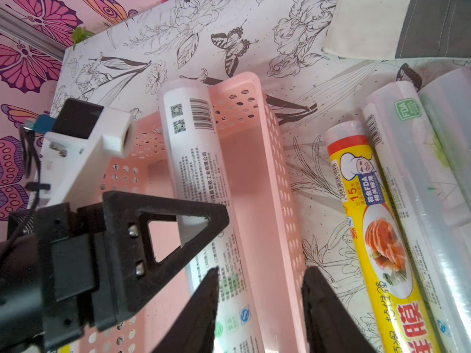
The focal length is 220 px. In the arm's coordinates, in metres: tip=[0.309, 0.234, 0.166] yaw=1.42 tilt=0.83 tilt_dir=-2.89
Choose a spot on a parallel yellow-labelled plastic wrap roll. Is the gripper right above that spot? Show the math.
Parallel yellow-labelled plastic wrap roll: pixel (400, 312)
Where the gripper would land: (320, 249)
Gap right in the picture ≈ 0.064 m
Gap up in the picture ≈ -0.037 m
Picture right, in the arm's axes = (cos(yaw), sin(yaw)) = (cos(1.42), sin(1.42)) = (0.150, 0.989)
Picture up, in the arm's axes = (-sin(yaw), cos(yaw)) = (-0.989, 0.150)
Move = gap right · picture right + gap up · picture up = 0.064 · (0.150, 0.989) + (-0.037) · (-0.989, 0.150) = (0.046, 0.058) m
Target = tip + move = (0.309, 0.234) + (0.046, 0.058) = (0.355, 0.292) m
Distance to move = √(0.046² + 0.058²) = 0.074 m
Lined up (within 0.02 m)? 0.074 ≥ 0.02, so no
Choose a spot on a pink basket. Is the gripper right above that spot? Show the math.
Pink basket: pixel (247, 123)
Where the gripper would land: (320, 249)
Gap right in the picture ≈ -0.083 m
Gap up in the picture ≈ 0.145 m
Picture right, in the arm's axes = (cos(yaw), sin(yaw)) = (cos(1.42), sin(1.42)) = (0.150, 0.989)
Picture up, in the arm's axes = (-sin(yaw), cos(yaw)) = (-0.989, 0.150)
Move = gap right · picture right + gap up · picture up = -0.083 · (0.150, 0.989) + 0.145 · (-0.989, 0.150) = (-0.156, -0.060) m
Target = tip + move = (0.309, 0.234) + (-0.156, -0.060) = (0.153, 0.174) m
Distance to move = √((-0.156)² + (-0.060)²) = 0.167 m
Lined up (within 0.02 m)? 0.167 ≥ 0.02, so no
